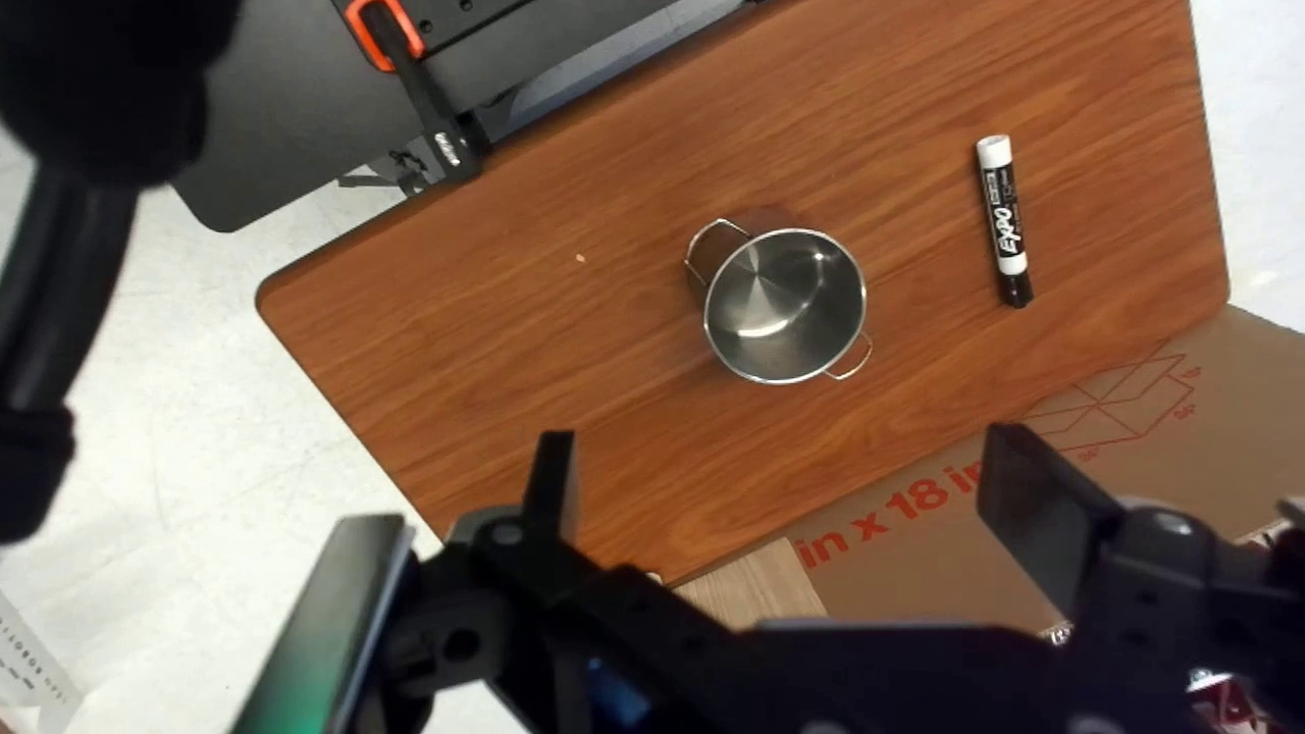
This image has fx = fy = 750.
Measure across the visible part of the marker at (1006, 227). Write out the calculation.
Actual span: about 12.7 cm
Edges: (992, 135), (1018, 307)
Span in pixels = sqrt((1018 - 992)^2 + (307 - 135)^2) = 174 px
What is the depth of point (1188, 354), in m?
0.576
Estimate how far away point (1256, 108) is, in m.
1.129
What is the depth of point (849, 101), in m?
0.469
